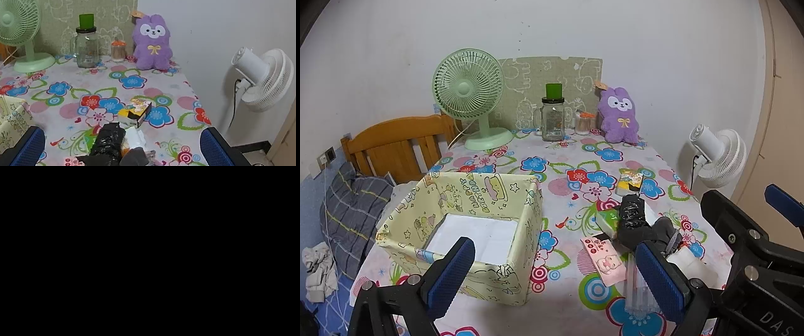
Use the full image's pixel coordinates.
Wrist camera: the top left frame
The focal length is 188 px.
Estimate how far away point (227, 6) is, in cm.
67.9
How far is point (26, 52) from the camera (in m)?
0.662
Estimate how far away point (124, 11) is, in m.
0.716
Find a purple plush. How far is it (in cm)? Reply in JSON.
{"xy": [153, 43], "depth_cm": 63.6}
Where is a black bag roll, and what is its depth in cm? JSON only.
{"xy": [107, 150], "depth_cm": 26.0}
